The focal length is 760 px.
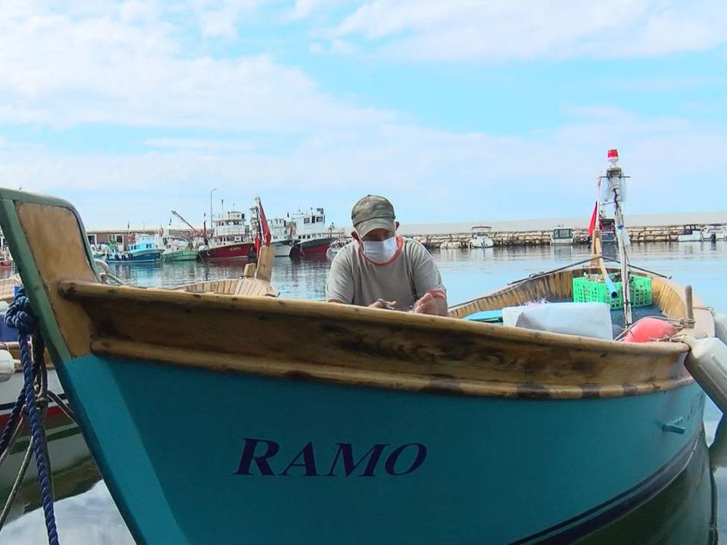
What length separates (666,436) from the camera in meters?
5.51

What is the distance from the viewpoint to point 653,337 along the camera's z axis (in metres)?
5.46

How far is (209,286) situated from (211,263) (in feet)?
152

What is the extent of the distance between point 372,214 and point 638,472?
99.4 inches

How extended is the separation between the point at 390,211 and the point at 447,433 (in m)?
1.62

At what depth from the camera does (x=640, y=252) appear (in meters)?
56.2

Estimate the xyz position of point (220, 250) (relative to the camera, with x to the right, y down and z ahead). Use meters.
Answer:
(-11.09, -1.73, 58.10)

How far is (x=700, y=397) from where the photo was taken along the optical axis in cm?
702

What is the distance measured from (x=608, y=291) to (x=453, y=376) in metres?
5.92

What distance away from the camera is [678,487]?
6.53 metres

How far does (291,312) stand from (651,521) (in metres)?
4.07

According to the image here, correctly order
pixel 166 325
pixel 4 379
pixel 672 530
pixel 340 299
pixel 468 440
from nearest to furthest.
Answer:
pixel 166 325 → pixel 468 440 → pixel 340 299 → pixel 672 530 → pixel 4 379

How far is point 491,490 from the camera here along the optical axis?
3.91 m

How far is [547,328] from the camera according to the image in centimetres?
460

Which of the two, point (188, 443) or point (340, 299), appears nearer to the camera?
point (188, 443)

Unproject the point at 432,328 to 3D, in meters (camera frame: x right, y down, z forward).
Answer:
(0.29, 0.24, 3.25)

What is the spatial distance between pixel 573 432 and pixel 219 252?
5564cm

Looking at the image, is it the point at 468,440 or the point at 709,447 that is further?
the point at 709,447

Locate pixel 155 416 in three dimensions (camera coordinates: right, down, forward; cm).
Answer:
(-91, 63, 325)

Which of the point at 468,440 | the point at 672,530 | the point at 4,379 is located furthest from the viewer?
the point at 4,379

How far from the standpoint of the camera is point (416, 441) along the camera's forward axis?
3.52 m

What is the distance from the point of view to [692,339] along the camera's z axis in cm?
504

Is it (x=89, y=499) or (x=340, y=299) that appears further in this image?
(x=89, y=499)
